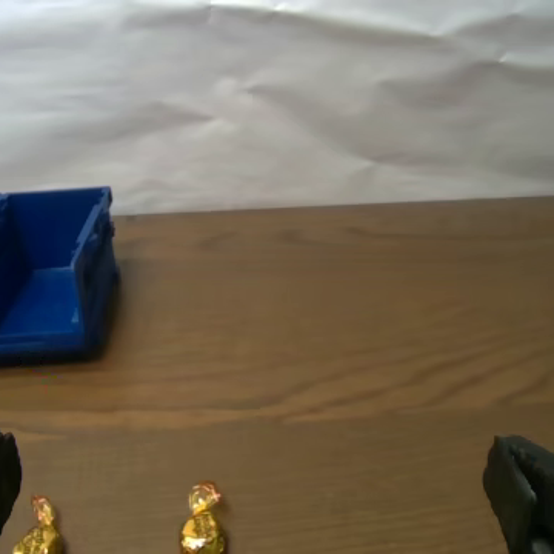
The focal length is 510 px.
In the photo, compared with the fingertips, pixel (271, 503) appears lower.
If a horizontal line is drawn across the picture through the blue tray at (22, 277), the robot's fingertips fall below it.
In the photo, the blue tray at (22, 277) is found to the left of the gripper.
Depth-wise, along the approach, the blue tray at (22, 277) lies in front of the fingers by 34 cm.
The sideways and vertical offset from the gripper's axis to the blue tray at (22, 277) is 23 cm left and 15 cm down.
